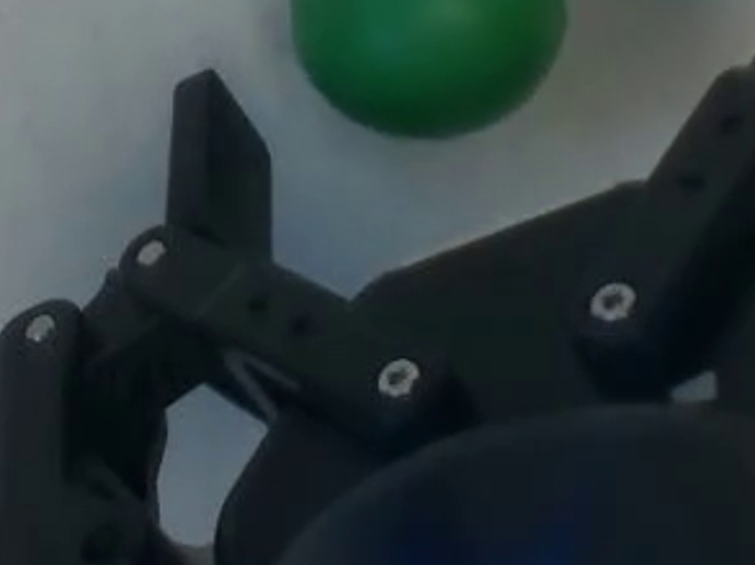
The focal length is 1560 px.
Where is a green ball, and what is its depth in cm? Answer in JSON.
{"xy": [429, 1], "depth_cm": 23.4}
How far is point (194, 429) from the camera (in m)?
0.339
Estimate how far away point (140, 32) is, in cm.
28.2
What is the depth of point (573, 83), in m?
0.292
